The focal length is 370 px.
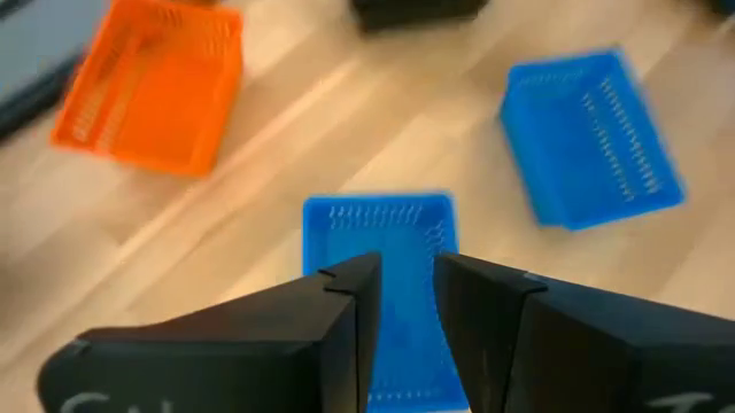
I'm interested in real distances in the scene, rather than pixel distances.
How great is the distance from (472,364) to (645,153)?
0.35 metres

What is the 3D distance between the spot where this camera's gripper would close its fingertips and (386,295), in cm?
22.4

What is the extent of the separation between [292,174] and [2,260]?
9.82 inches

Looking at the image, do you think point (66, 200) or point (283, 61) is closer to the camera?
point (66, 200)

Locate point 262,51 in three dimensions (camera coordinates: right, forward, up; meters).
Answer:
(-0.113, 0.385, 0.166)

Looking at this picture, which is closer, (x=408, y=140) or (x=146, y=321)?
(x=146, y=321)

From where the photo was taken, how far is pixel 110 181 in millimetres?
334

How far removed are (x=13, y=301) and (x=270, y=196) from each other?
0.22 meters

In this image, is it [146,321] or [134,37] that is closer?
[146,321]

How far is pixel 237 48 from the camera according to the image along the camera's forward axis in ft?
1.09

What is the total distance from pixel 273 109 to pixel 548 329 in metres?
0.36

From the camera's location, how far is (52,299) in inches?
11.95

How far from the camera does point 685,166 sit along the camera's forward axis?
0.39 m

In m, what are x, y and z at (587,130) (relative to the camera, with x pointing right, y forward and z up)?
(0.228, 0.389, 0.084)

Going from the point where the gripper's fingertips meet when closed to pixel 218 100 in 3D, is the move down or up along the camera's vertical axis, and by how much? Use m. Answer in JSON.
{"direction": "up", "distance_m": 0.113}

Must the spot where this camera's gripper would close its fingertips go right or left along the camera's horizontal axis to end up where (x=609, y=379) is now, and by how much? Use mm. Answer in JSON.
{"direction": "right", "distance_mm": 17}

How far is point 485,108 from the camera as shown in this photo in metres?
0.39

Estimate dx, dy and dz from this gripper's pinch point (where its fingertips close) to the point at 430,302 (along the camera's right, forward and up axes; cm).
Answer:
(4.3, 22.1, -6.3)

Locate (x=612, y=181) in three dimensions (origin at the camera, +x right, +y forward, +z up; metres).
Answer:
(0.243, 0.370, 0.028)

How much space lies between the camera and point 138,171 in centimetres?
33.9

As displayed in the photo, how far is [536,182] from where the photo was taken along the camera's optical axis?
33.7 cm

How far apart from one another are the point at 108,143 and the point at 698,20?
671 millimetres

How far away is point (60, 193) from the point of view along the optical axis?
0.33 m

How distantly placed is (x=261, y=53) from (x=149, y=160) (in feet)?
0.54

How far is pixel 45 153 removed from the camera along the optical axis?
33.5 cm
